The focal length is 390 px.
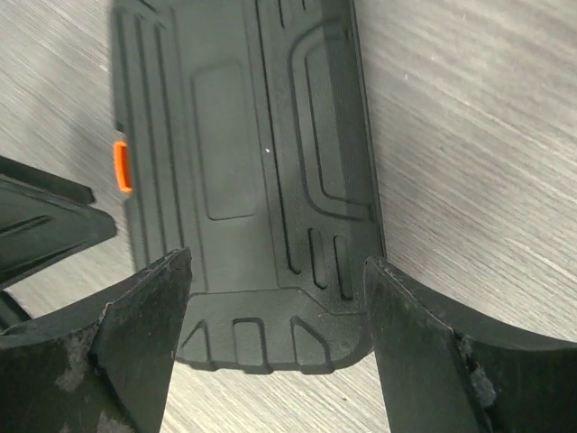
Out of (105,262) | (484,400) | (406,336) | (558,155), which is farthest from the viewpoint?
(105,262)

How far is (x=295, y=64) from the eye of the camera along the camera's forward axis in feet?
0.63

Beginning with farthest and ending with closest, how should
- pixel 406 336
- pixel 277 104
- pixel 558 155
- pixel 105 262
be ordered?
pixel 105 262
pixel 558 155
pixel 277 104
pixel 406 336

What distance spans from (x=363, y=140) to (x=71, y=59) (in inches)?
10.44

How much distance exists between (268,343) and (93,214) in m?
0.12

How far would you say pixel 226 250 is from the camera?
20.7 centimetres

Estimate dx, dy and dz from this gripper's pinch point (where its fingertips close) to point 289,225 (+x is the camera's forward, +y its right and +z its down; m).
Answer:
(0.047, 0.006, -0.013)

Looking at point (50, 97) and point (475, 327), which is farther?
point (50, 97)

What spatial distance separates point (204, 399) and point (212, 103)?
213 millimetres

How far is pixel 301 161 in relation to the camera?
194 millimetres

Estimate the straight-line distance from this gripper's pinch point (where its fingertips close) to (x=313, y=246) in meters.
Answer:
0.05

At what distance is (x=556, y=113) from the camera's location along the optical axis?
8.53 inches

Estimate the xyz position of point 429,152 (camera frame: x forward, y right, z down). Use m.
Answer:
(0.237, 0.085, -0.039)

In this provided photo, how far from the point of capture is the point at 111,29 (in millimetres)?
230

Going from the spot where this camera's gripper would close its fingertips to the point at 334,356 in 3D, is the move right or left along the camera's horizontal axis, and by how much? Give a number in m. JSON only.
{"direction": "right", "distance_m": 0.028}

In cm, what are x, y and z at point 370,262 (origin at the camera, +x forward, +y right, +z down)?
(13.8, 2.9, 1.6)

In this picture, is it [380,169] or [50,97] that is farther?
[50,97]

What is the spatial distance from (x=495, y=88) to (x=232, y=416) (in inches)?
10.93

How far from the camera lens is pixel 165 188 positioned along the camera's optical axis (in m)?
0.22

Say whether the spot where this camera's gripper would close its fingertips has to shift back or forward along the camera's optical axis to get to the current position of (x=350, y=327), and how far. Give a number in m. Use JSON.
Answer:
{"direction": "forward", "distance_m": 0.038}

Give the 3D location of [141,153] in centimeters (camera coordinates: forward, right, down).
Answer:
(22.3, -8.5, -3.6)

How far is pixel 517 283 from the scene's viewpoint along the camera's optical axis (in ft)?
0.74

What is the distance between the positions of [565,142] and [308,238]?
15.4cm

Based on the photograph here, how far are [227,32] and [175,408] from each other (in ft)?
0.87

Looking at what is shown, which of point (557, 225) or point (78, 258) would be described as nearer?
point (557, 225)

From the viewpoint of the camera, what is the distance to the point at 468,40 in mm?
229

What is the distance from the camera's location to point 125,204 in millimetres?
229
